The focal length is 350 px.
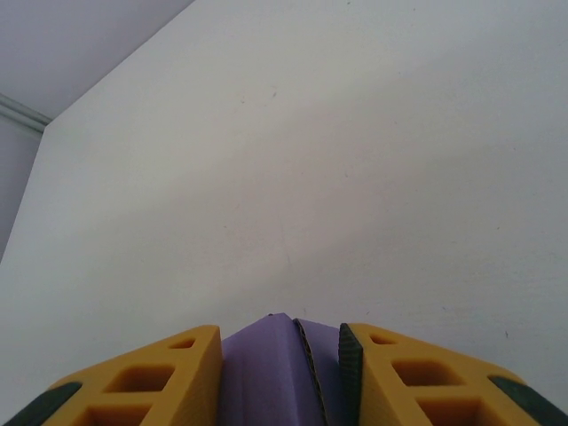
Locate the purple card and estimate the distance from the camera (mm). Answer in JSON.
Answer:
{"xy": [275, 373], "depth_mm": 85}

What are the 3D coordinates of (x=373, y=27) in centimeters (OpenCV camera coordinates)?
(6.3, -13.5, 25.0)

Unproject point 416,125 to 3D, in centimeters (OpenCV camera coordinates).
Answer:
(7.6, -5.1, 20.2)

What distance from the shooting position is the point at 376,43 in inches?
9.58

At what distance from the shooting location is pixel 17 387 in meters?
0.36

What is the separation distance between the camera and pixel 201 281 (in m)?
0.26

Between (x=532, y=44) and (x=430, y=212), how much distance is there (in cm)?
10.3

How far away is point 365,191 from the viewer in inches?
8.13

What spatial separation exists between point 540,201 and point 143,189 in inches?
13.06

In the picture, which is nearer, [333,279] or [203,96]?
[333,279]

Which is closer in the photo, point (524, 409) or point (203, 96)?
point (524, 409)

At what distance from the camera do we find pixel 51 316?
0.37 m

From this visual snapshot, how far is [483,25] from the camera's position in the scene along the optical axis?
7.88 inches

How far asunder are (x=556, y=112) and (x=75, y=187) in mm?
511

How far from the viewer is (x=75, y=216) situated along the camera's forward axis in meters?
0.43

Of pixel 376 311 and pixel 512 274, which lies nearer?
pixel 512 274

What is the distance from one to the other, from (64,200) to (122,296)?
0.24 meters

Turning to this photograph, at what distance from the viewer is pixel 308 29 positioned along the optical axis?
294 mm
